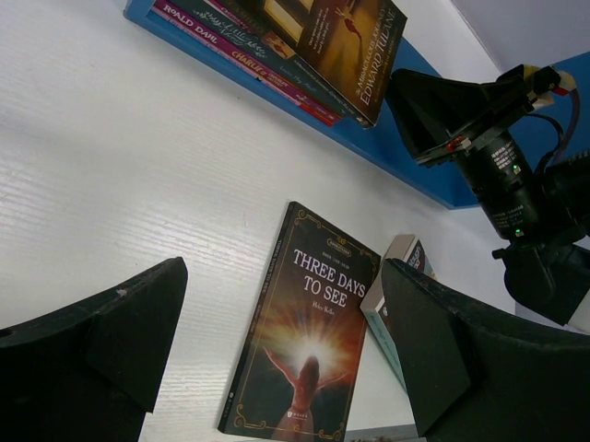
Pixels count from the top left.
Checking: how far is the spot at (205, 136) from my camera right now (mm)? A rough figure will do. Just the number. 298
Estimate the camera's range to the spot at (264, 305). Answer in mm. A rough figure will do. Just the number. 314
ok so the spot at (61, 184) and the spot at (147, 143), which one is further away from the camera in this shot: spot at (147, 143)
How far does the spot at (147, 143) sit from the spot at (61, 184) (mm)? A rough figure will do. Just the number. 65
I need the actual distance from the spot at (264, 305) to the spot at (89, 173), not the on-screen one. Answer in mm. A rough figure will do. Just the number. 169
